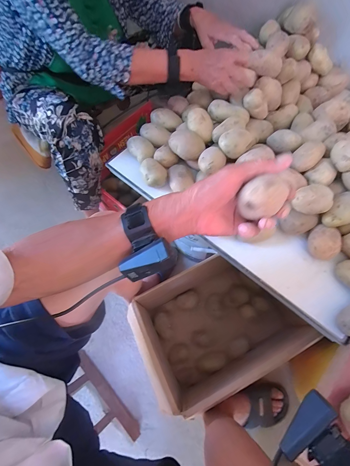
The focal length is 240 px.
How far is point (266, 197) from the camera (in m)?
0.26
